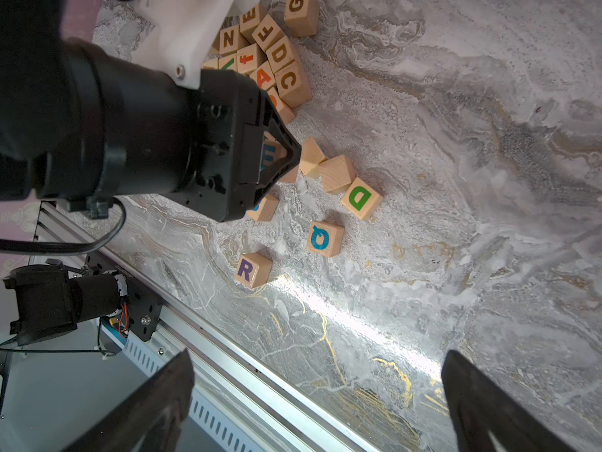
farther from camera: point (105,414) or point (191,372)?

point (105,414)

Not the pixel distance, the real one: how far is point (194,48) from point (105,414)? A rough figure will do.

590 mm

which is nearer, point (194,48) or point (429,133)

point (194,48)

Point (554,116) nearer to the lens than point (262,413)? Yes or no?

yes

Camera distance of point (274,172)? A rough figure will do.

192 mm

